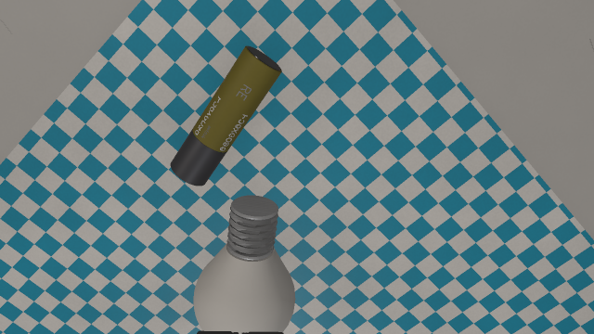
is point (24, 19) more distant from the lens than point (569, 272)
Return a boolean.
False
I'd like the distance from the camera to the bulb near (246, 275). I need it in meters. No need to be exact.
Around 0.16m.
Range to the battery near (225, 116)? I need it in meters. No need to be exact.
Around 0.15m.
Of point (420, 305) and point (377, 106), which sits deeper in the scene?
Point (420, 305).
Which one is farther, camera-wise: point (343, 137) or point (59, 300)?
Point (59, 300).
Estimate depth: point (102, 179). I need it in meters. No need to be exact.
Around 0.18m.
